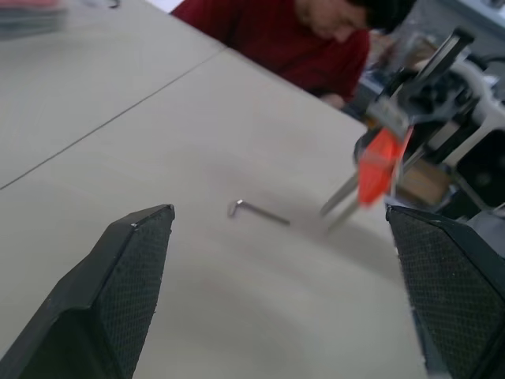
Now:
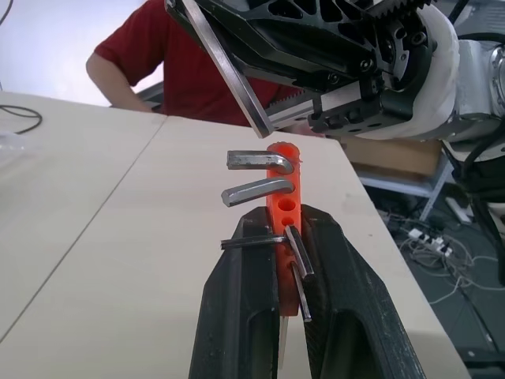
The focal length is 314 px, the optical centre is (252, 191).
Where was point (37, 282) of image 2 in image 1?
[101, 120]
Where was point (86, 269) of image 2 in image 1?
[140, 128]
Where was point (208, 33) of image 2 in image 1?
moved
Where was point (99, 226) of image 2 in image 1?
[155, 103]
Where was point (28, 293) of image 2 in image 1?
[94, 124]
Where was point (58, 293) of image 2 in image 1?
[117, 134]
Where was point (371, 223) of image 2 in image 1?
hidden
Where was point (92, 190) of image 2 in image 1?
[153, 76]
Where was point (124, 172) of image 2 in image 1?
[181, 73]
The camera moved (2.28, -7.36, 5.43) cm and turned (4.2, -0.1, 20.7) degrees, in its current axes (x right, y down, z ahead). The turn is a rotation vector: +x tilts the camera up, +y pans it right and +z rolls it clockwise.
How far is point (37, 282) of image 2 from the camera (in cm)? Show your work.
Same point in image 1: (101, 120)
Lens distortion: small
Without the rotation = (101, 120) rotated by (-4.2, 0.1, -20.7) degrees = (92, 200)
Shift in y = 200 − 282 = -82 px
Pixels from centre = 200 − 191 = 9 px
Depth = (focal length × move down − pixels from centre × move ahead) ÷ shift = (314 × (-7.36) − 9 × 5.43) ÷ (-82) = (-2311.04 − 48.87) ÷ (-82) = -2359.91 ÷ (-82) = 28.8 cm
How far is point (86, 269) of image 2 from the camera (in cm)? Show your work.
Same point in image 1: (140, 128)
Lens distortion: small
Without the rotation = (140, 128) rotated by (-4.2, 0.1, -20.7) degrees = (131, 194)
Shift in y = 194 − 269 = -75 px
Pixels from centre = 194 − 191 = 3 px
Depth = (focal length × move down − pixels from centre × move ahead) ÷ shift = (314 × (-7.36) − 3 × 5.43) ÷ (-75) = (-2311.04 − 16.29) ÷ (-75) = -2327.33 ÷ (-75) = 31.0 cm
